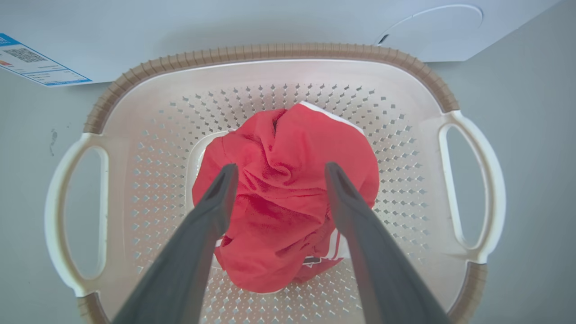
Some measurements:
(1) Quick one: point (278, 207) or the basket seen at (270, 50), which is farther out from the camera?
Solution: point (278, 207)
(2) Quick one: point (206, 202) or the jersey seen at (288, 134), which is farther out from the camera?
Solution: the jersey seen at (288, 134)
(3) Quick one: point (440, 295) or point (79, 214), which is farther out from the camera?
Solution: point (79, 214)
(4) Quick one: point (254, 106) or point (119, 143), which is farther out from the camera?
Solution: point (254, 106)
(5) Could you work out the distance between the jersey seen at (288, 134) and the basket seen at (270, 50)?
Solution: 7.1 cm
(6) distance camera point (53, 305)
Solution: 28.6 cm
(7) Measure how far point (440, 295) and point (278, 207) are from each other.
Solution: 14.8 cm
